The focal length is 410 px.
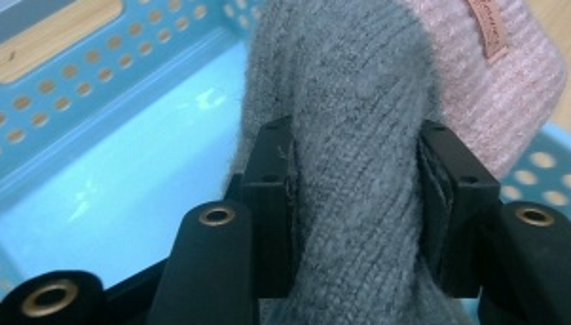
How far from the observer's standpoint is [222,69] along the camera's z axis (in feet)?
0.95

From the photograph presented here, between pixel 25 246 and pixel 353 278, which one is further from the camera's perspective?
pixel 25 246

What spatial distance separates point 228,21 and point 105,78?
0.09 m

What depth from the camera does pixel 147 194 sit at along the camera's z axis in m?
0.25

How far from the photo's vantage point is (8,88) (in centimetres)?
23.1

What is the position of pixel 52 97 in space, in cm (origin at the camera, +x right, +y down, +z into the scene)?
(-13.4, -3.7, 25.0)

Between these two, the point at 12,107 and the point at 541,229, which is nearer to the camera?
the point at 541,229

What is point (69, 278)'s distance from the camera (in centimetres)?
6.5

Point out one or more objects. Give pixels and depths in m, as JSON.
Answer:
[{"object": "knitted sock", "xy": [368, 122], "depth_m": 0.089}]

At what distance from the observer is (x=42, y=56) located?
309 millimetres

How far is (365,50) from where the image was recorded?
93 millimetres

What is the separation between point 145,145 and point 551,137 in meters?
0.22

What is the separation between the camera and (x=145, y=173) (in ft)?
0.84

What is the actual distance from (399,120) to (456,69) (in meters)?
0.03

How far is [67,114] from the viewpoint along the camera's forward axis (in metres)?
0.26

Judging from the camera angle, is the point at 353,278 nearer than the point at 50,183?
Yes

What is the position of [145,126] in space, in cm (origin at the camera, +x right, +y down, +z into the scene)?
(-8.9, -2.3, 27.2)
